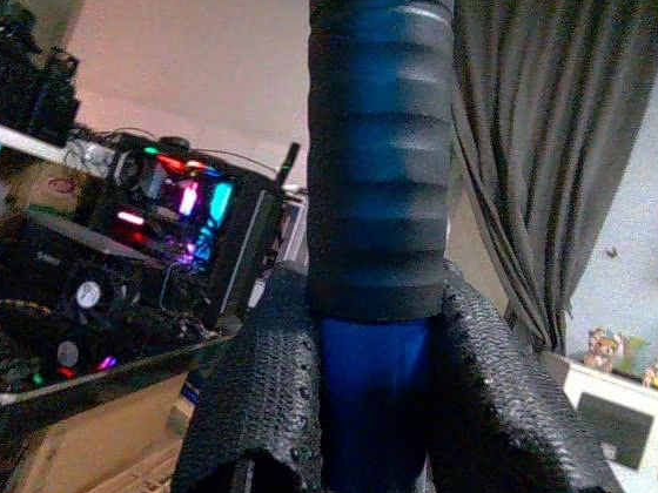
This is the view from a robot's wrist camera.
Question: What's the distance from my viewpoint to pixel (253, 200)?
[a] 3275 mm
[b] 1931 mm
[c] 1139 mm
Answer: c

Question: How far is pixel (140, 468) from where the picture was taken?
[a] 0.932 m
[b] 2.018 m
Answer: a

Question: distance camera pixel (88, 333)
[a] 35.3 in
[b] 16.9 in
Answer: a

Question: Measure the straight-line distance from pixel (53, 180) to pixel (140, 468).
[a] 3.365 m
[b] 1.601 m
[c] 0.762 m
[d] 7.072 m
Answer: c

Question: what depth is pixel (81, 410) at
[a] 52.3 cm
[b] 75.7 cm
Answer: b

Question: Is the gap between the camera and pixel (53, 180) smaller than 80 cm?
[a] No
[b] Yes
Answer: a

